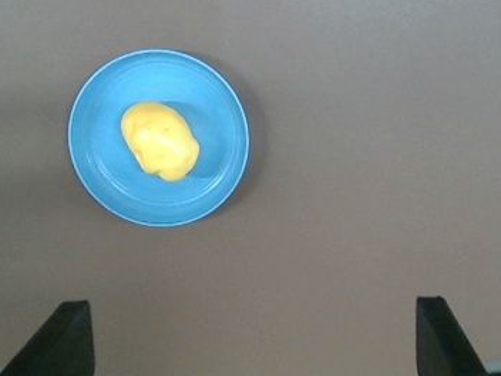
The camera is separated from the yellow potato at (x=160, y=137) by 57.0 cm.
The camera is separated from the blue plate at (x=171, y=77) by 60.7 cm.
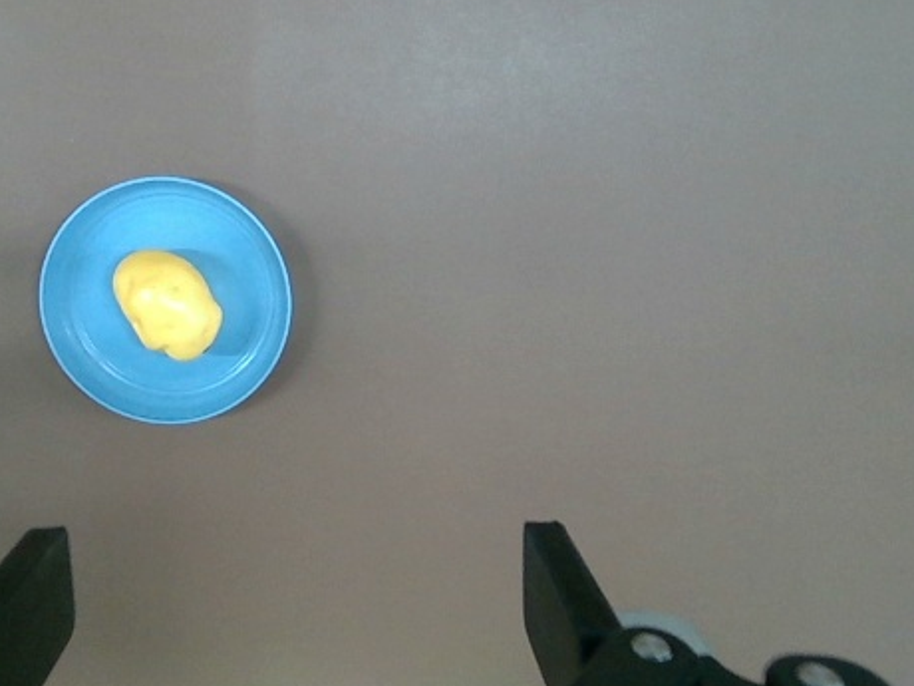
The camera is separated from the blue plate at (x=181, y=215) by 60.8 cm.
The camera is separated from the yellow potato at (x=169, y=305) by 57.0 cm.
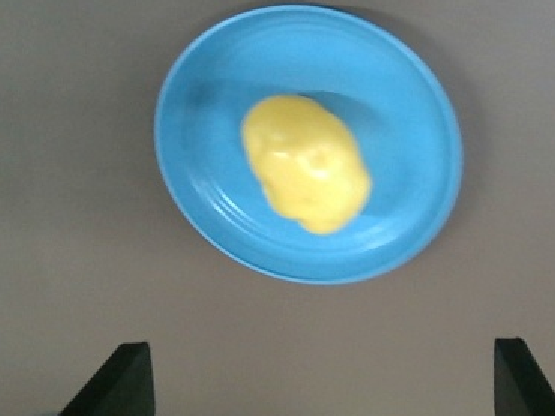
The camera is separated from the blue plate at (x=323, y=54) by 36.1 cm.
